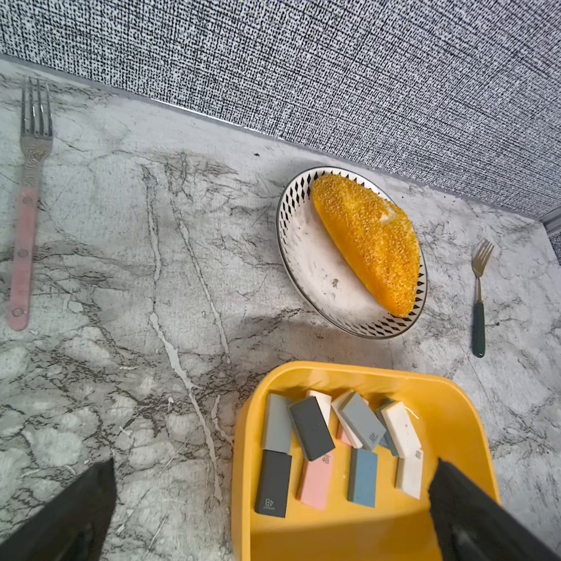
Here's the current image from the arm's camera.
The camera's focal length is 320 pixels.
Q: Tell me if the patterned plate at [327, 283] is further right than the fingers.
Options: No | Yes
A: Yes
Q: From the tips of the fingers, how far forward along the approach axis is the pink eraser at [318, 470]?
Options: 12cm | 21cm | 7cm | 4cm
A: 12cm
Q: how far do I still have to push forward to be even with the patterned plate at [327, 283]
Options: 13cm | 26cm
A: 26cm
Q: Does the end effector need a leftward or rightward shift to align with the pink eraser at [318, 470]?
Options: left | right
A: right
